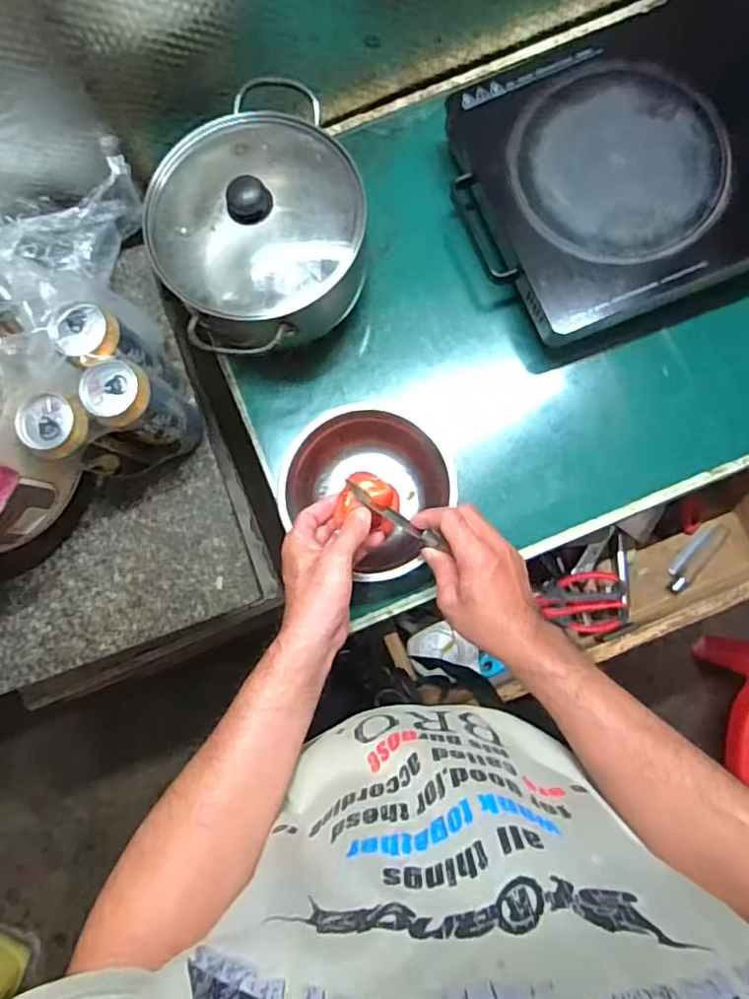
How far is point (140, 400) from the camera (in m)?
0.567
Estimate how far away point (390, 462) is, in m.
0.583
